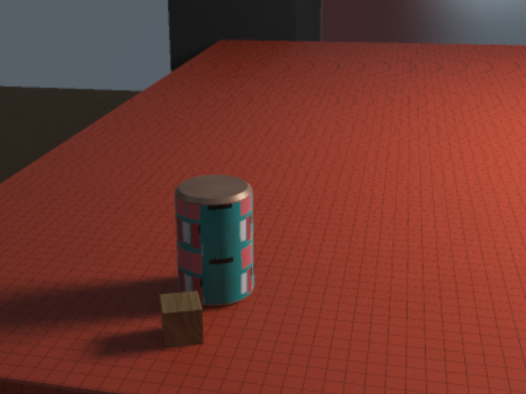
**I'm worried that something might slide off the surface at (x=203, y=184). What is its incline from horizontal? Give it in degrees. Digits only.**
0

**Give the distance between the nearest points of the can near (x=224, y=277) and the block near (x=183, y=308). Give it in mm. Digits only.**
28

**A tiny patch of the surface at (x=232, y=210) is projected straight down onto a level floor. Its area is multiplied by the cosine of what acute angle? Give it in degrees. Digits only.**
90

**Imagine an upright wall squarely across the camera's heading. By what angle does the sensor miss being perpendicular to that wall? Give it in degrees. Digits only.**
69

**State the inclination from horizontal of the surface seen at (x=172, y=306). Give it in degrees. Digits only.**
2

